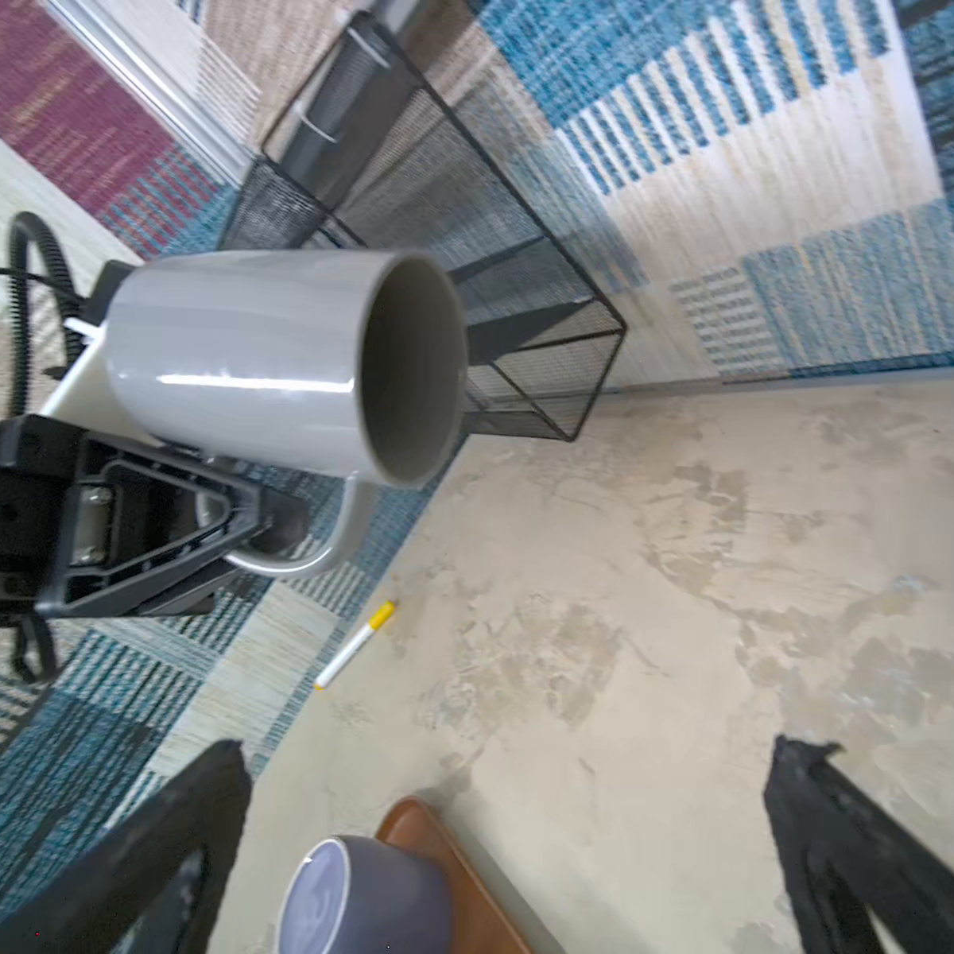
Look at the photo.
- If I want the jaws centered on the mug @ (251, 364) vertically in the wrist view, how far up or down do I go?
Options: up by 38 mm | down by 38 mm
- up by 38 mm
- what's the side-to-side gap from the fingers to the mug @ (251, 364)
Options: left by 81 mm | right by 81 mm
- left by 81 mm
- How far does the arm still need to advance before the fingertips are even with the mug @ (251, 364)?
Options: 109 mm | 207 mm
- 109 mm
